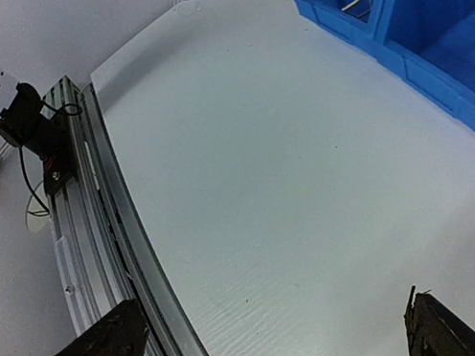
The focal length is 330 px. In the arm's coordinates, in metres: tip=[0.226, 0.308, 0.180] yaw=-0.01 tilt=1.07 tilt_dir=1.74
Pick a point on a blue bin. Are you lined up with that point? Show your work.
Blue bin: at (465, 19)
Where the gripper would land if it went straight down: (346, 332)
Offset right in the picture ≈ 0.211 m
Offset up in the picture ≈ 0.332 m
Picture right, in the arm's axes = (cos(yaw), sin(yaw)) = (cos(-0.01), sin(-0.01)) = (1.000, -0.010)
Picture up, in the arm's axes = (-sin(yaw), cos(yaw)) = (0.010, 1.000)
Move = offset right × picture right + offset up × picture up = 0.211 × (1.000, -0.010) + 0.332 × (0.010, 1.000) = (0.214, 0.330) m
New position = tip + move = (0.226, 0.308) + (0.214, 0.330) = (0.440, 0.638) m
Distance to move = √(0.214² + 0.330²) = 0.393 m
Lined up (within 0.02 m)? 0.393 ≥ 0.02, so no
